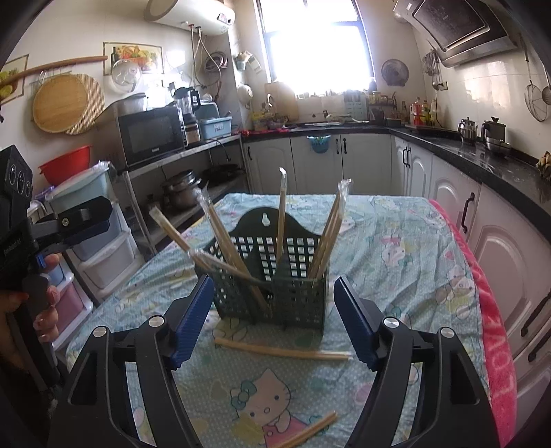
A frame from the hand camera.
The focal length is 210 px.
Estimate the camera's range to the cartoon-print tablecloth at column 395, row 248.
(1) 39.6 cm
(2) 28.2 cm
1
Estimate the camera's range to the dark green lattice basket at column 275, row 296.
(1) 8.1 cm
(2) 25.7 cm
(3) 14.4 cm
2
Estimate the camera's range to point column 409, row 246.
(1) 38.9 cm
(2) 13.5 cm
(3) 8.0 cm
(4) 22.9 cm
1
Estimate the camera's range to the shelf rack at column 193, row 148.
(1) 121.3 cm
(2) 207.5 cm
1
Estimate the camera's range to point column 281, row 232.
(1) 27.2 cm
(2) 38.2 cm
1
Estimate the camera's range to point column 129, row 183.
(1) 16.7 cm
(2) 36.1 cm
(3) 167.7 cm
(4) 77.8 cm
4
